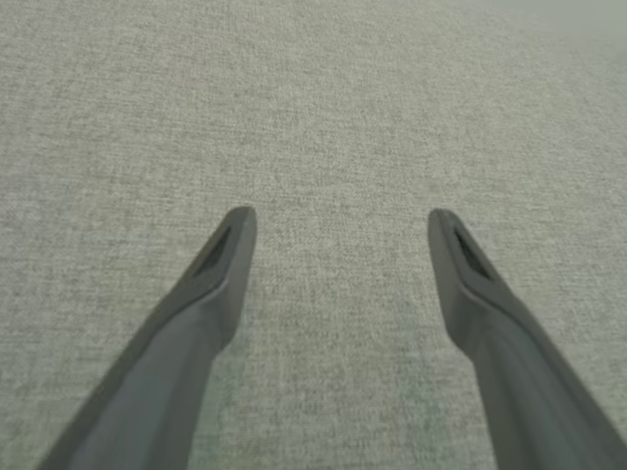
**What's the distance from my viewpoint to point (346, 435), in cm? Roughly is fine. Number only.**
11

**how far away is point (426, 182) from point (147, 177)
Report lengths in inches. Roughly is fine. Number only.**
4

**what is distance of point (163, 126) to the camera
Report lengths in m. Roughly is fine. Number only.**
0.15

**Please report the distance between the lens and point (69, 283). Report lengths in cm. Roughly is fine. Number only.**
11

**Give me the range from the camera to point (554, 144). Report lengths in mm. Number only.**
195

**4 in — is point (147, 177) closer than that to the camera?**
no

